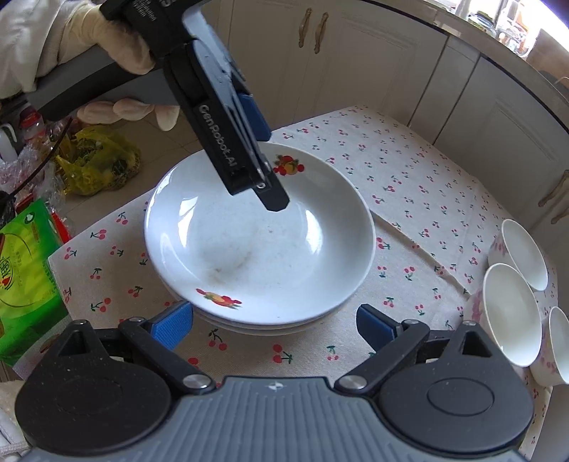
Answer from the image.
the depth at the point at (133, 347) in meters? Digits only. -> 0.072
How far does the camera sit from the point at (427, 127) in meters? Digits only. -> 0.571
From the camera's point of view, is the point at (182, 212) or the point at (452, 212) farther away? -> point at (452, 212)
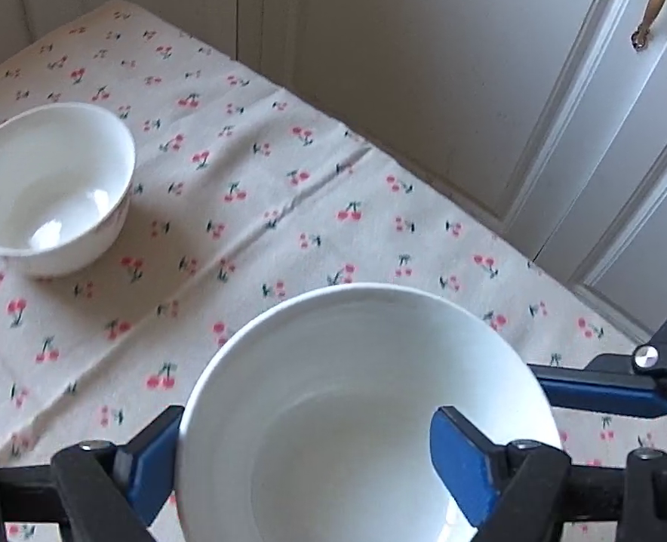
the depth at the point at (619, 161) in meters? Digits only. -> 0.634
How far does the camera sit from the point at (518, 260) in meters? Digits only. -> 0.348
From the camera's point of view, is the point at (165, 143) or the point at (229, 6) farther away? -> point at (229, 6)
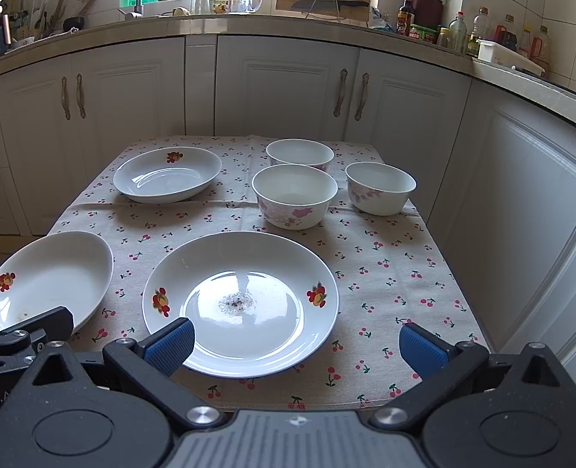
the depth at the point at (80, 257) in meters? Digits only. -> 0.329
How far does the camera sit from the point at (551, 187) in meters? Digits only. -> 0.523
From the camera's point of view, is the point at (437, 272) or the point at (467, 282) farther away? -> point at (467, 282)
